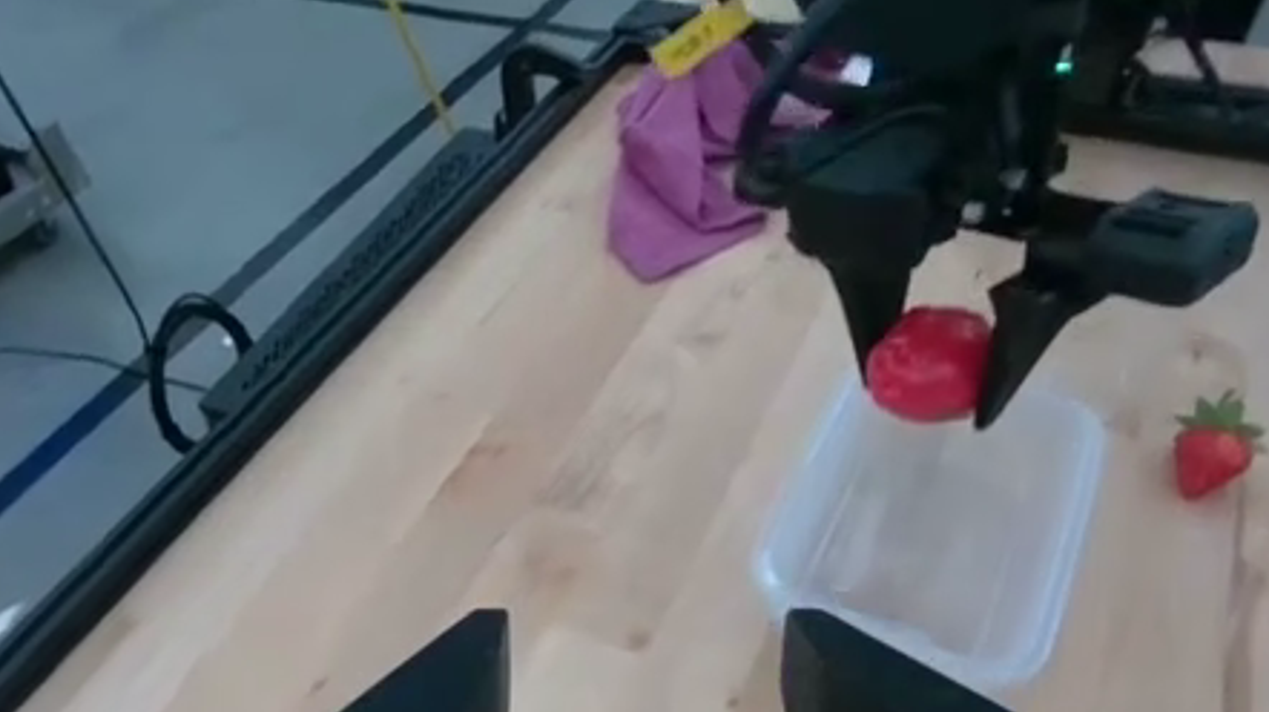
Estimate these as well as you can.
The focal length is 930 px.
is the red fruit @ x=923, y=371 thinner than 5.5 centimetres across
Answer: yes
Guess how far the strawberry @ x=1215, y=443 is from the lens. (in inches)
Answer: roughly 17.5 inches
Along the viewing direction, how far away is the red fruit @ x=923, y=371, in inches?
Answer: roughly 14.0 inches
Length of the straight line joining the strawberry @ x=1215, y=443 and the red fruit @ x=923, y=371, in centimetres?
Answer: roughly 19.8 centimetres
